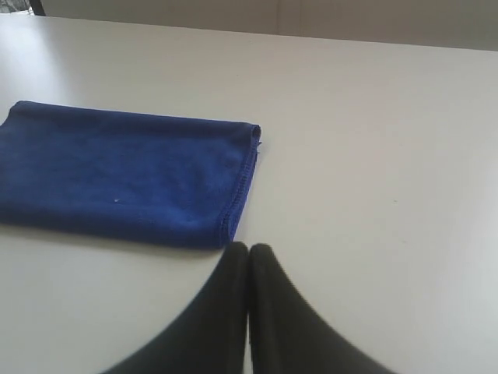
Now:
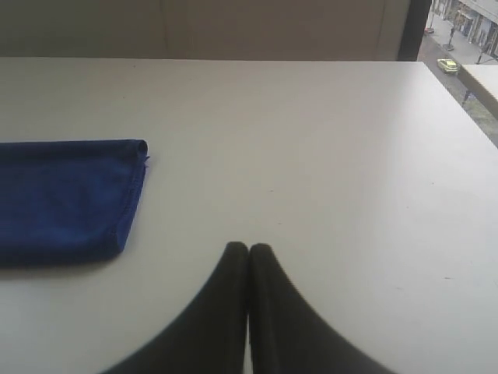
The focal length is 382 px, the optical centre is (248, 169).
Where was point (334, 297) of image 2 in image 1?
[471, 344]
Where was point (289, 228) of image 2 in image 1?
[416, 248]
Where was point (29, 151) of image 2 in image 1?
[149, 124]
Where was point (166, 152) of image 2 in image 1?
[278, 139]
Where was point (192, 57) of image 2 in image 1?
[308, 35]
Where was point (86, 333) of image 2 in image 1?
hidden
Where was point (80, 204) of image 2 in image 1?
[193, 185]
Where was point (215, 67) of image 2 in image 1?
[333, 48]
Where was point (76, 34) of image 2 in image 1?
[196, 6]
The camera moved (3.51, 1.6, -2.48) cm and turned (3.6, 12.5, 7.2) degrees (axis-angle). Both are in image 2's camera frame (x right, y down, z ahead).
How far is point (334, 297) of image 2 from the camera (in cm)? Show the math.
Match in image 1: (471, 344)
Lens distortion: small
Corrected for the turn = (471, 344) rotated by (-3.6, -12.5, -7.2) degrees = (394, 332)
Disparity in x = 394 - 334 = 60 px
Pixels from centre = 394 - 248 = 146 px
Depth = (focal length * move right - pixels from centre * move ahead) / disparity = (382 * 3.51 - 146 * (-2.48)) / 60 = (1340.82 - (-362.08)) / 60 = 1702.9 / 60 = 28.4 cm
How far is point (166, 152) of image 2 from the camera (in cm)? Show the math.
Match in image 1: (278, 139)
Lens distortion: small
Corrected for the turn = (278, 139) rotated by (-3.6, -12.5, -7.2) degrees = (192, 165)
Disparity in x = 192 - 166 = 26 px
Pixels from centre = 192 - 248 = -56 px
Depth = (focal length * move right - pixels from centre * move ahead) / disparity = (382 * 3.51 - (-56) * (-2.48)) / 26 = (1340.82 - 138.88) / 26 = 1201.94 / 26 = 46.2 cm
